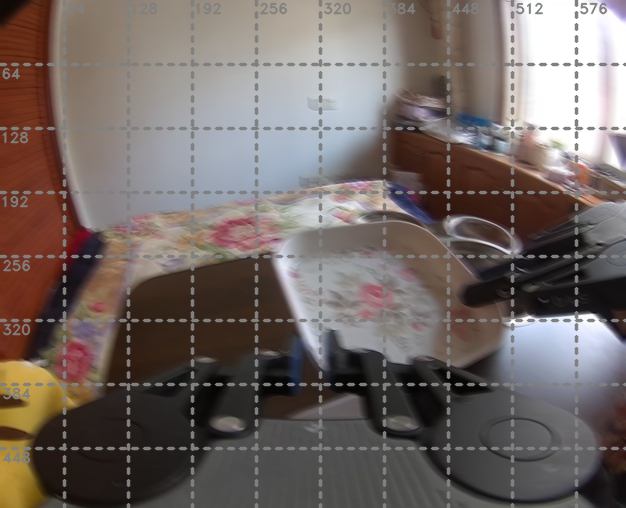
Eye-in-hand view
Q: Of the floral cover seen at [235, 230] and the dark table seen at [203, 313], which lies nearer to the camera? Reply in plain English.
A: The nearer to the camera, of the floral cover seen at [235, 230] and the dark table seen at [203, 313], is the dark table.
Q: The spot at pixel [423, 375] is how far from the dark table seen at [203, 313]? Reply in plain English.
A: Straight-line distance, the dark table seen at [203, 313] to the spot at pixel [423, 375]: 32.3 cm.
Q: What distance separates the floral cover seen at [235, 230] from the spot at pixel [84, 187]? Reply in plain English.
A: Taking depth into account, the floral cover seen at [235, 230] and the spot at pixel [84, 187] are 148.0 cm apart.
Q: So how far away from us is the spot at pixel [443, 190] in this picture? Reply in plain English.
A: Looking through the camera, the spot at pixel [443, 190] is about 173.9 cm away.
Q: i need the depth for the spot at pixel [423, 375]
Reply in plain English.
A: Relative to the camera, the spot at pixel [423, 375] sits at a depth of 8.3 cm.
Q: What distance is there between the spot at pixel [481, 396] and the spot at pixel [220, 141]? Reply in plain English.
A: The distance from the spot at pixel [481, 396] to the spot at pixel [220, 141] is 205.2 cm.
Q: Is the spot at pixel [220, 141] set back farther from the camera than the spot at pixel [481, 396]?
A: Yes.
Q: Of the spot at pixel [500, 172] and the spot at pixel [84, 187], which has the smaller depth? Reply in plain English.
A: The spot at pixel [500, 172] and the spot at pixel [84, 187] differ in depth, and the closer of them is the spot at pixel [500, 172].
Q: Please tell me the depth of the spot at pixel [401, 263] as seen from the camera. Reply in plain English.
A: The z-distance from the camera to the spot at pixel [401, 263] is 23.7 cm.
